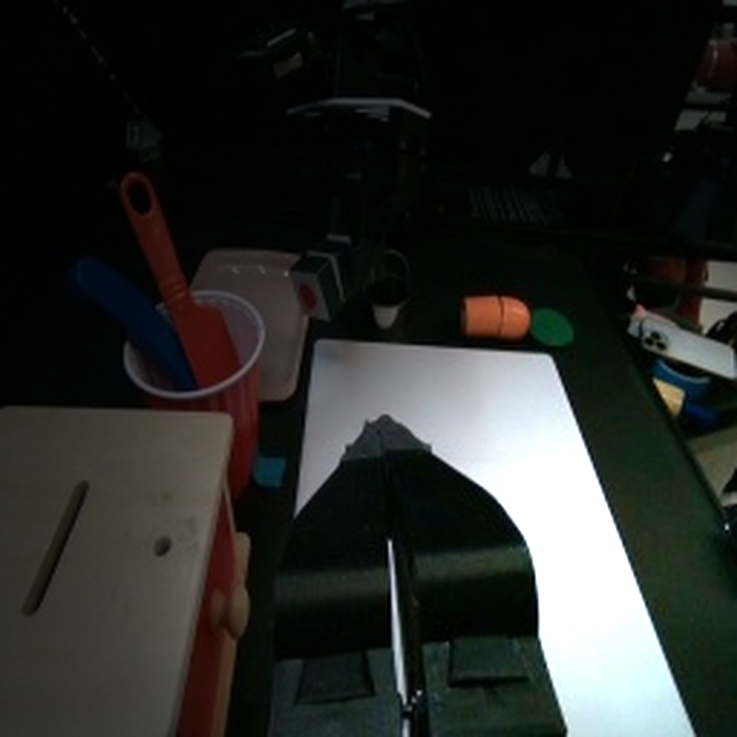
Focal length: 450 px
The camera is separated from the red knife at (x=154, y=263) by 31.9 cm.
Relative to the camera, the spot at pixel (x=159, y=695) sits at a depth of 18.2 cm.
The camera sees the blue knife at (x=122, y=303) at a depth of 29.2 cm.
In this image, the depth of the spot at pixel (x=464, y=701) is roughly 6.9 cm.
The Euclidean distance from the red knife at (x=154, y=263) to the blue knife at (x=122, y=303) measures 3.8 cm.
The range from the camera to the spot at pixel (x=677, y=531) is 37.7 cm.
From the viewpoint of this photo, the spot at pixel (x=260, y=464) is 39.4 cm away.
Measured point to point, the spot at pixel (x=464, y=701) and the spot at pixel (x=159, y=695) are 16.4 cm apart.
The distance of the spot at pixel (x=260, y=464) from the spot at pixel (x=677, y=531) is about 36.4 cm.
